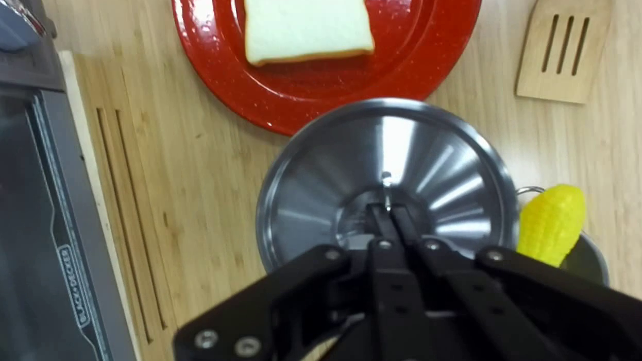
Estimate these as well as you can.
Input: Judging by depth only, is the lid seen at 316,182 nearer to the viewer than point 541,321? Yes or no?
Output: No
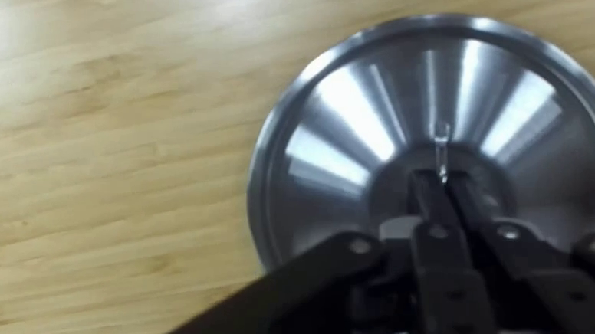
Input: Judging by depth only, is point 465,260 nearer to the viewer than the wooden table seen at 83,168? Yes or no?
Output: Yes
